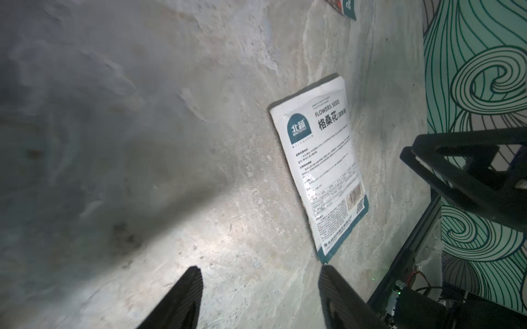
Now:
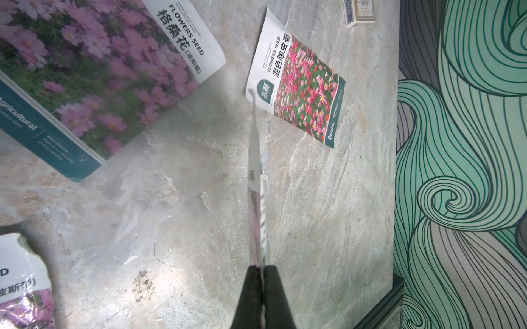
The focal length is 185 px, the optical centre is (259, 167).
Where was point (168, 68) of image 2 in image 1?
out of view
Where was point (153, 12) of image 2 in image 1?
out of view
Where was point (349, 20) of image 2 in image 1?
out of view
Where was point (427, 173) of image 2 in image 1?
[464, 56]
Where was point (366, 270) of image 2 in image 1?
[406, 185]
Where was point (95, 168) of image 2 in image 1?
out of view
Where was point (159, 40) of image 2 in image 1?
out of view
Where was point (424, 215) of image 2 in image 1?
[461, 110]
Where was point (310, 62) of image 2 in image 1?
out of view
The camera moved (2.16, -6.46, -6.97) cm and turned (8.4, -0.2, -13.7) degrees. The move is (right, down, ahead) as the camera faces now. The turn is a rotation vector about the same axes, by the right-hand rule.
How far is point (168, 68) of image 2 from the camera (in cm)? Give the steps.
Same point in image 1: out of view, so can't triangulate
Depth by eye ≈ 17.2 cm
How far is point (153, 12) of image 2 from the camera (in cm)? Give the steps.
Same point in image 1: out of view, so can't triangulate
Depth by eye ≈ 16.3 cm
